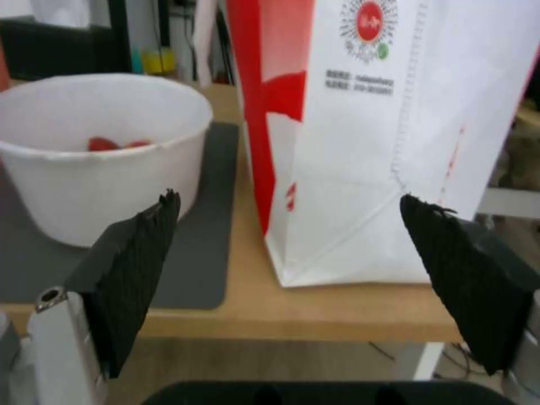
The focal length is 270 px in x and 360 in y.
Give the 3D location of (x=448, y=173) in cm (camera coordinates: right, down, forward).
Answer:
(16.4, -2.1, 25.2)

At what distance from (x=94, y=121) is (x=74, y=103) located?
2.9 centimetres

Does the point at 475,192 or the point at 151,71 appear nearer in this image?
the point at 475,192

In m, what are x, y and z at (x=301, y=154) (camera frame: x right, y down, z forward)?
(0.027, -0.032, 0.239)

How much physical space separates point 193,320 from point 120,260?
194 millimetres

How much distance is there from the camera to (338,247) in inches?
10.68

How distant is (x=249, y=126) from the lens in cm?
28.7

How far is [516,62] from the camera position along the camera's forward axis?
0.224 m

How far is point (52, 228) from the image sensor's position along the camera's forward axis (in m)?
0.274

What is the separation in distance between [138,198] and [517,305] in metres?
0.281

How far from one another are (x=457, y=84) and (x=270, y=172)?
16.9cm

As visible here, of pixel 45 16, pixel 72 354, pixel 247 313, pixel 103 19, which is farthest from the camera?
pixel 103 19

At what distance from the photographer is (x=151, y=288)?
96 millimetres

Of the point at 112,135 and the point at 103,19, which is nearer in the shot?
the point at 112,135

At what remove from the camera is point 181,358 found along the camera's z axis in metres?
0.962

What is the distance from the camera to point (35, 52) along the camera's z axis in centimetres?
59.7

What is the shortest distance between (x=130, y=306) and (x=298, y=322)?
0.679ft

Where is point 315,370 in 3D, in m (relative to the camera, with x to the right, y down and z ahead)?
(0.165, 0.461, 1.003)

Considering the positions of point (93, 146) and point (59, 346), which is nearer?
point (59, 346)

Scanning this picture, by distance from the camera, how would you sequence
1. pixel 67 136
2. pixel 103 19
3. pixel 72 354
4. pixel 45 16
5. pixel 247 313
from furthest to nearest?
1. pixel 103 19
2. pixel 45 16
3. pixel 67 136
4. pixel 247 313
5. pixel 72 354

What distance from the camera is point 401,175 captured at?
24.8cm

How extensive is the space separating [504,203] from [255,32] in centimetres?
179.6

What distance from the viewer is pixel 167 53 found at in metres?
1.029
